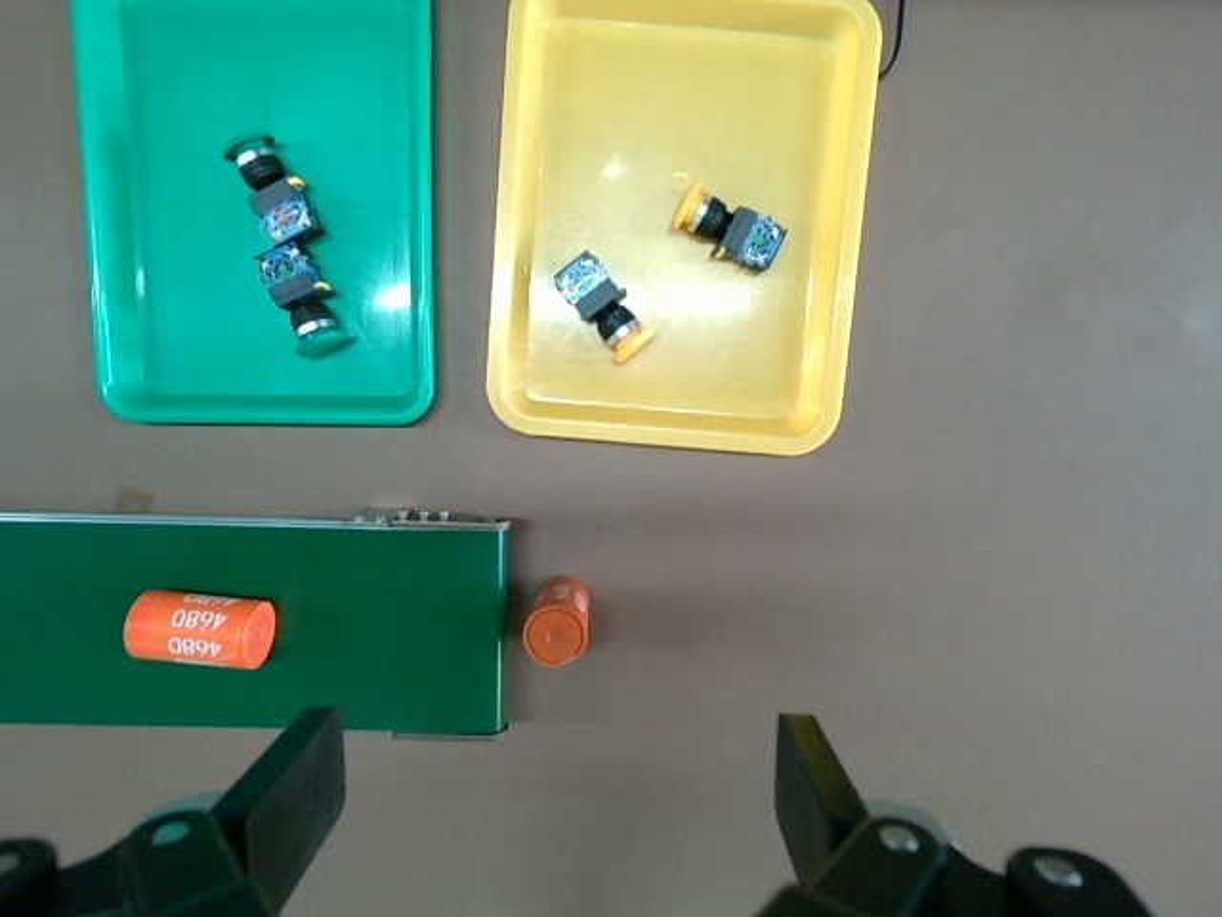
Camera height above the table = 0.577 m
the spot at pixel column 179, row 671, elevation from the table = 0.071 m
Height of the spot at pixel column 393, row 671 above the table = 0.070 m
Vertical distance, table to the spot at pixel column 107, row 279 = 0.017 m
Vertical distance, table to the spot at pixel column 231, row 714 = 0.071 m
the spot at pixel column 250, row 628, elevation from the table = 0.092 m
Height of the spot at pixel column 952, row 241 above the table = 0.000 m
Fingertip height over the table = 0.422 m
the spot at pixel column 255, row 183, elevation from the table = 0.025 m
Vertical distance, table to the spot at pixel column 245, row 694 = 0.071 m
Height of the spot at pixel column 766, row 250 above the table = 0.028 m
